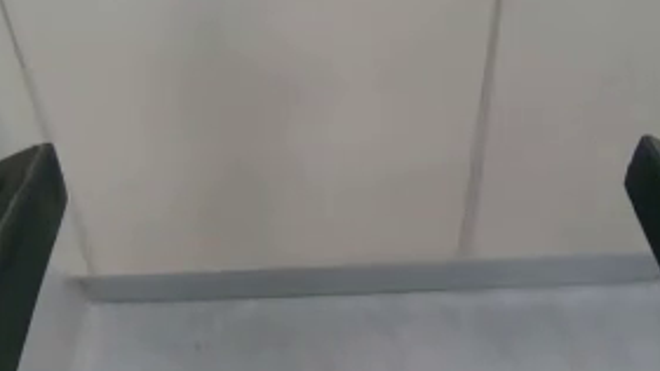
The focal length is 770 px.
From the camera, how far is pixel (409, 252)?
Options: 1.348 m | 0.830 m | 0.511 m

0.830 m

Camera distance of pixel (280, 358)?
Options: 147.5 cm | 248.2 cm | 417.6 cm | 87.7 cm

87.7 cm

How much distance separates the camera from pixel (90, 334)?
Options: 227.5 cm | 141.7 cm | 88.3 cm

88.3 cm

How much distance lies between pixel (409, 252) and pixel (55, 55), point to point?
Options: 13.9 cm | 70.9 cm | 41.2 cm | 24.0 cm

41.2 cm

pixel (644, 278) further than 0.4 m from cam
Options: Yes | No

Yes

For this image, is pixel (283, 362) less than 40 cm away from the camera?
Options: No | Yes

No

